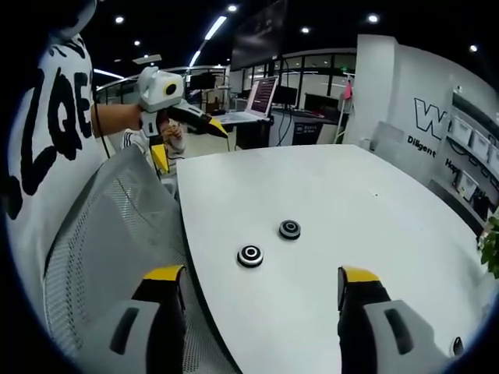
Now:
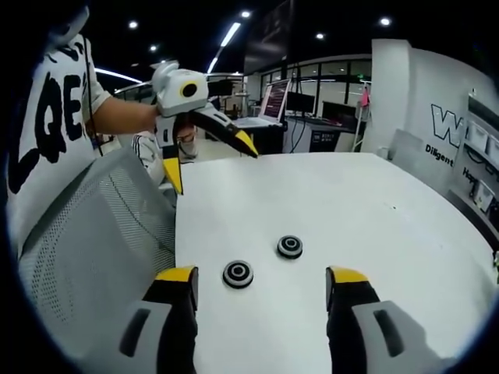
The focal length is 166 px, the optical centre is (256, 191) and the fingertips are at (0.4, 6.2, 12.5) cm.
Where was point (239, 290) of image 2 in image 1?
[252, 269]
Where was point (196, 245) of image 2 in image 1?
[205, 233]
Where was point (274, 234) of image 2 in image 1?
[274, 220]
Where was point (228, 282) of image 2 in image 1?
[242, 262]
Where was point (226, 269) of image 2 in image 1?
[240, 250]
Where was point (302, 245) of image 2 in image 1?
[300, 227]
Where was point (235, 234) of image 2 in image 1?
[240, 222]
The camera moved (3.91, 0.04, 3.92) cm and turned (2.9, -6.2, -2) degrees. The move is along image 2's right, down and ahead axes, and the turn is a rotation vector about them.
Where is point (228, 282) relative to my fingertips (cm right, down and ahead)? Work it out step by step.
Match in image 1: (242, 262)
Lens distortion: too large to triangulate
Depth by eye ≈ 20.4 cm
Right of the camera ≈ -4.0 cm
Down from the camera ≈ 12.6 cm
From the fingertips = (right, down, depth) - fingertips = (-4.0, 12.6, 20.4) - (0.4, 6.2, 12.5) = (-4.4, 6.4, 7.9) cm
Between the fingers? no
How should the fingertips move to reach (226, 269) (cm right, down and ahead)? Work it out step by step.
Match in image 1: (240, 250)
Lens distortion: small
Corrected for the turn = (240, 250) rotated by (-2.9, 6.2, 2) degrees = (256, 259)
Disparity in x = 256 - 226 = 30 px
Pixels from centre = 256 - 256 = 0 px
Depth = (focal length * move right - pixels from centre * move ahead) / disparity = (166 * 3.91 - 0 * 3.92) / 30 = (649.06 - 0) / 30 = 649.06 / 30 = 21.6 cm
Right of the camera ≈ -4.3 cm
Down from the camera ≈ 11.1 cm
From the fingertips = (right, down, depth) - fingertips = (-4.3, 11.1, 21.6) - (0.4, 6.2, 12.5) = (-4.7, 4.9, 9.1) cm
Between the fingers? no
